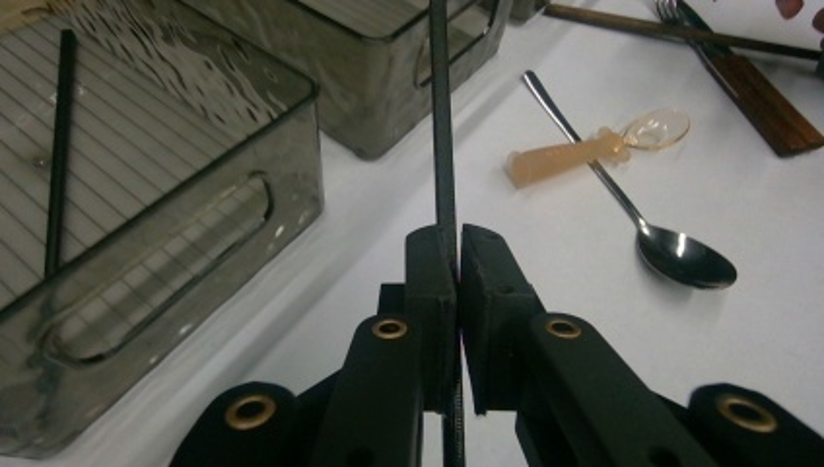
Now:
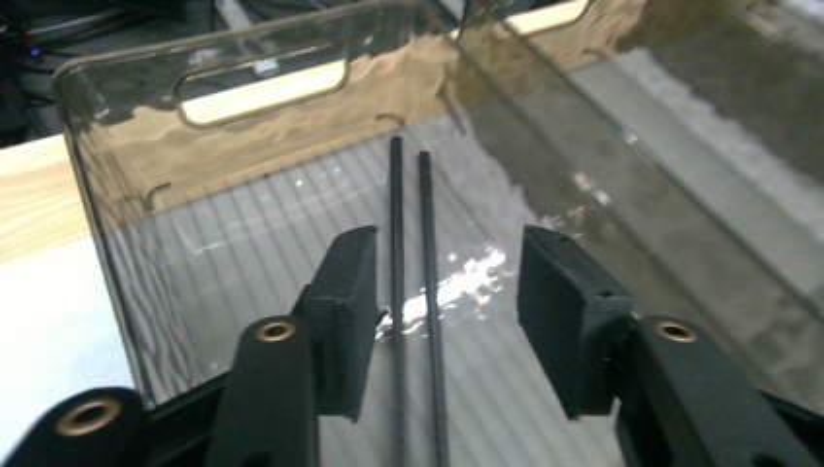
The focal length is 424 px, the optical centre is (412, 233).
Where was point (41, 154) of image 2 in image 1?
out of view
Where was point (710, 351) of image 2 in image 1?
on the gripper
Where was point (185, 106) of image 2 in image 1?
out of view
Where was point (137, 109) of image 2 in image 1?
out of view
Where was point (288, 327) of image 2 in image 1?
on the gripper
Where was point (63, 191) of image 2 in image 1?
out of view
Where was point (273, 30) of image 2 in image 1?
out of view
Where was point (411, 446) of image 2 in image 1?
[68, 226]
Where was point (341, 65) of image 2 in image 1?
out of view
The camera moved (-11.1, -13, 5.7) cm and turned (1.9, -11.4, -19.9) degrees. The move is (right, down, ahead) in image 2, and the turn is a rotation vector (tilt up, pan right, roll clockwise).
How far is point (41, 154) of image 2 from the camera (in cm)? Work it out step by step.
Same point in image 1: out of view, so can't triangulate
Depth by eye ≈ 21.4 cm
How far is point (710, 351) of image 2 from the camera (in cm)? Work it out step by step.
Same point in image 1: it moves with the camera, so can't triangulate
Depth by eye ≈ 6.2 cm
